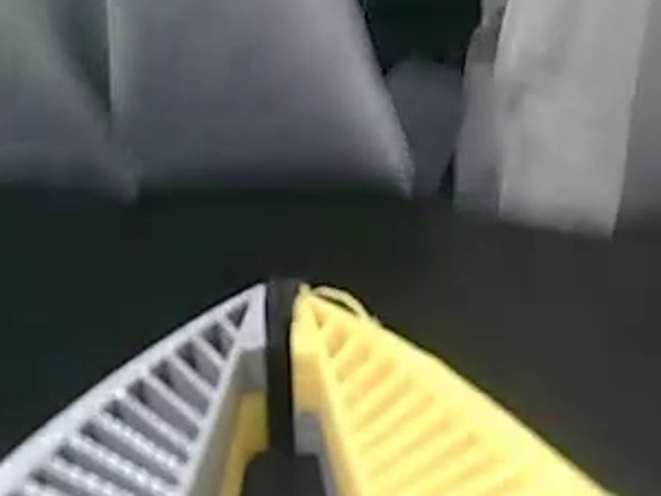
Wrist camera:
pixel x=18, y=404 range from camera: 35.5cm
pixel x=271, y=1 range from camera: 45.7cm
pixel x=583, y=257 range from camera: 45.3cm
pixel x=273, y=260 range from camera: 44.4cm
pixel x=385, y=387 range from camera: 10.7cm
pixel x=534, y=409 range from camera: 36.3cm
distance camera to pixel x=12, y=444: 33.8cm
